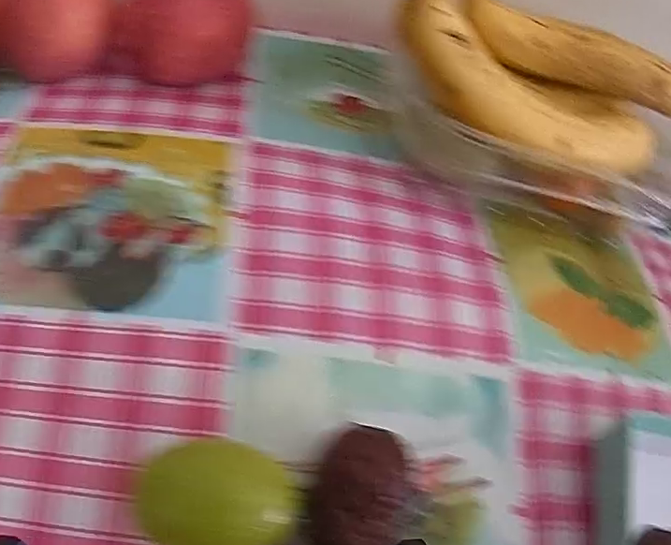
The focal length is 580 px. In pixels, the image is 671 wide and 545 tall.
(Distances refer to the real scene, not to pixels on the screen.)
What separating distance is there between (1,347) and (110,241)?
0.216 feet

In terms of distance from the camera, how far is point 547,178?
273 mm

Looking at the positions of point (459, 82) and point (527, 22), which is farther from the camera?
point (527, 22)

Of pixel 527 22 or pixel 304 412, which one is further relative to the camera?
pixel 527 22

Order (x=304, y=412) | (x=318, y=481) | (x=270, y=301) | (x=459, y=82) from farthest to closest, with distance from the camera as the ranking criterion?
1. (x=459, y=82)
2. (x=270, y=301)
3. (x=304, y=412)
4. (x=318, y=481)

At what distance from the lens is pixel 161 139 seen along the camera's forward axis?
28.0 centimetres

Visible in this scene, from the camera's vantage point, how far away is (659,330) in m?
0.290

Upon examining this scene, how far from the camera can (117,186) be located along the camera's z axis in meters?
0.251

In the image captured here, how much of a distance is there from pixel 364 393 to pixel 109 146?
172mm

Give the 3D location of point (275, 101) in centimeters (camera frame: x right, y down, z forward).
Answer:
(-3.1, -10.1, 32.8)

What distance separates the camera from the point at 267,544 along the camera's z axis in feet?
0.521

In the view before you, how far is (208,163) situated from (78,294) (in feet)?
0.319

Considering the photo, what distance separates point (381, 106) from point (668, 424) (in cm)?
23.9

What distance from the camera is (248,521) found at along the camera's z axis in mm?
154

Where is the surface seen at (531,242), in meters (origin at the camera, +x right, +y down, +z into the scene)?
(0.107, -0.020, 0.301)

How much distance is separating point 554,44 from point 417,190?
4.54 inches

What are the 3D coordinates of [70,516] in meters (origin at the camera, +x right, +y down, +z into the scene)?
(-0.087, 0.081, 0.165)

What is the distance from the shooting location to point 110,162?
0.260 metres

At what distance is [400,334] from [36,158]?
0.190 meters

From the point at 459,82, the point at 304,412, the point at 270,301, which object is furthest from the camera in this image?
the point at 459,82

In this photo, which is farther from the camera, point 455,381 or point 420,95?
point 420,95

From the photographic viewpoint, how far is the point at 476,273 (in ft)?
0.891

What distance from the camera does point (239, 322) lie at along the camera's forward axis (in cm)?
22.4
